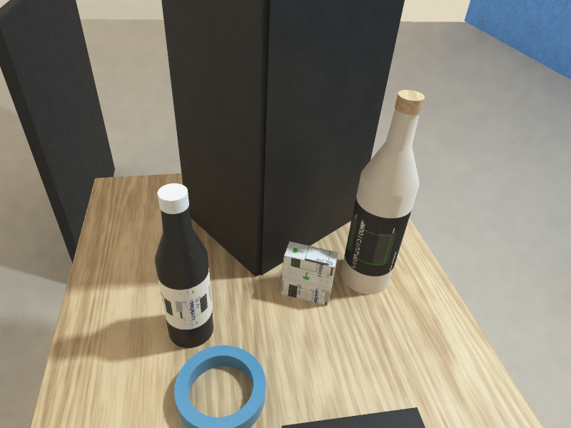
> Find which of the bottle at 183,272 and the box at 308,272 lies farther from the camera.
The box.
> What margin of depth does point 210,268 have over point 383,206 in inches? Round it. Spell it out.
Five inches.
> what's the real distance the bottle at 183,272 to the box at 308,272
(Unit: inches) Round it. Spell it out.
Eight inches.
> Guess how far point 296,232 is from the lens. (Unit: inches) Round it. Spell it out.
Twenty-six inches.
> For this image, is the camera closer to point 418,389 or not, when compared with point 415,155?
Yes.
